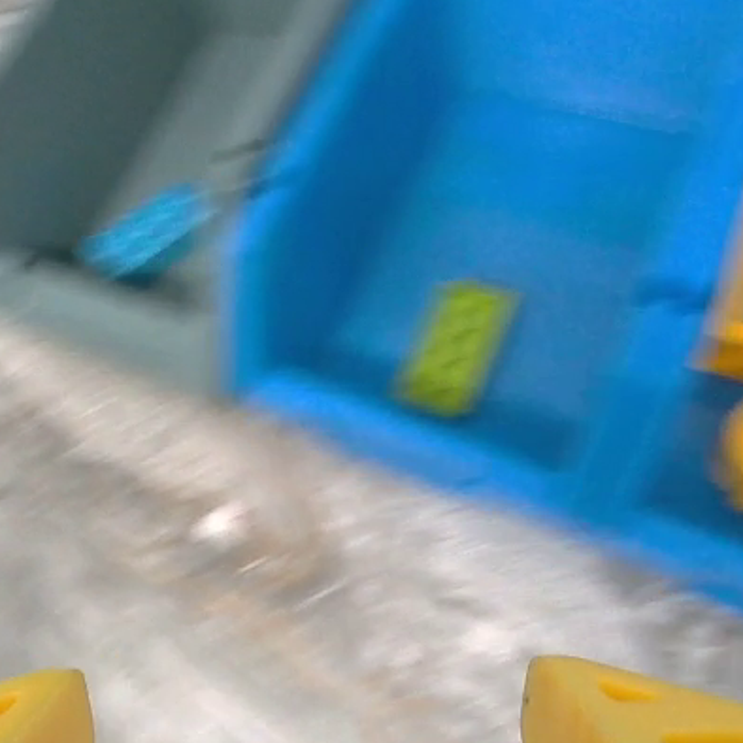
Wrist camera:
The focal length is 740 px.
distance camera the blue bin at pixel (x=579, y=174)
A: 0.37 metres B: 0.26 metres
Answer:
A
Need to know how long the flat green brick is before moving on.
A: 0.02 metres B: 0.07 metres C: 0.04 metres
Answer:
B
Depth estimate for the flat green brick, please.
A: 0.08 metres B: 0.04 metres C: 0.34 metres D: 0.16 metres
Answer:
C
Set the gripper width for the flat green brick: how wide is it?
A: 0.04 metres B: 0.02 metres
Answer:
A
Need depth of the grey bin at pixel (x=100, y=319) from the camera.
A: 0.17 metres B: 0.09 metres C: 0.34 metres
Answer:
C
